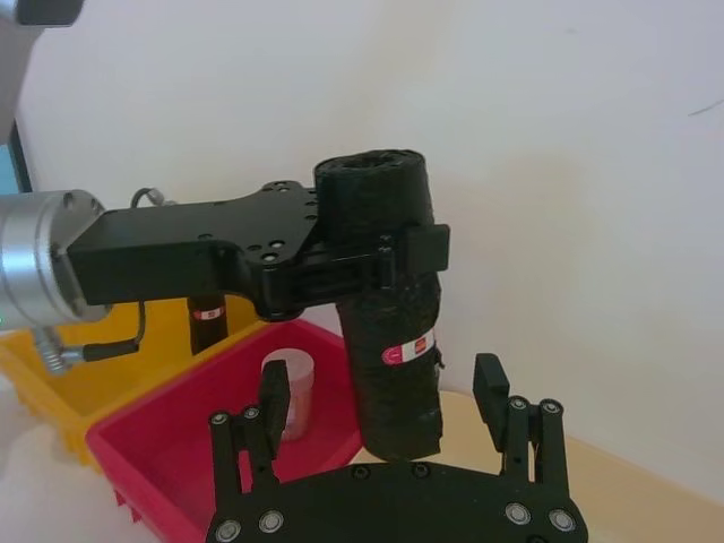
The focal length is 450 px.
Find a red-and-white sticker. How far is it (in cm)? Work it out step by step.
Location: (413, 350)
Edge pixels: (384, 361), (435, 339)
Apparent size = √((435 − 384)² + (361 − 339)²) = 56 px
Real size ≈ 2.6 cm
Depth = focal length × real size ÷ apparent size = 450 × 2.6 ÷ 56 = 20.9 cm
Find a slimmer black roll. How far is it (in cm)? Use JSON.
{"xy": [373, 192], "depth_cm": 16.1}
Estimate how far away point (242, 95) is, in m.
0.463
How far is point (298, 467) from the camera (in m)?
0.418
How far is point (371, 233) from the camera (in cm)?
16.6
